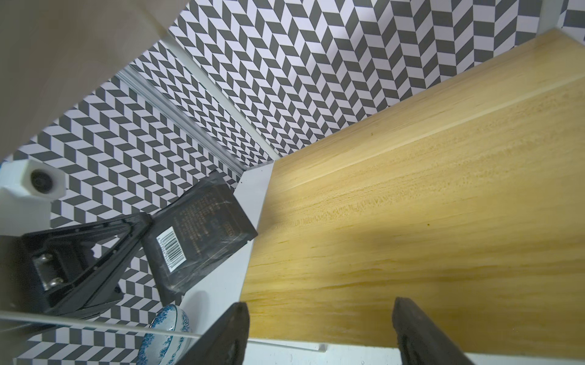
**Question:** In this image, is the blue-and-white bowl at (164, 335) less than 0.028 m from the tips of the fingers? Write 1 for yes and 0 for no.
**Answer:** 0

